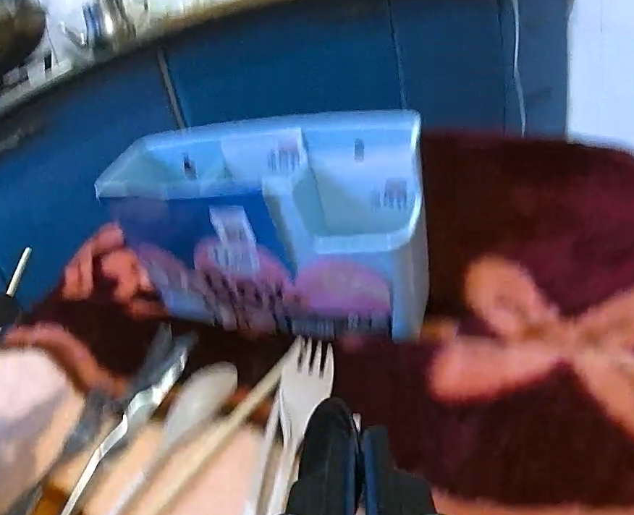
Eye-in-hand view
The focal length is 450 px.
### How far away from the viewer does the surface at (424, 80) sit? [meters] Answer in a sentence.
The surface at (424, 80) lies at roughly 0.940 meters from the camera.

### Looking at this photo, is the surface at (32, 228) farther from the camera than the surface at (210, 265)? (yes/no)
Yes.

### Would you say the surface at (111, 181) lies more than 0.18 meters from where the camera is? (yes/no)
Yes.

### Does the surface at (556, 456) or the surface at (442, 48) sit farther from the camera? Answer in a sentence.
Depth comparison of the surface at (556, 456) and the surface at (442, 48): the farther is the surface at (442, 48).

### How far is the surface at (601, 256) from me, looking through this camera? [meters] Answer in a sentence.
From the viewpoint of this photo, the surface at (601, 256) is 0.263 meters away.

### What's the distance between the surface at (32, 228) and the surface at (556, 456)? [meters] Answer in a sentence.
Taking depth into account, the surface at (32, 228) and the surface at (556, 456) are 0.735 meters apart.

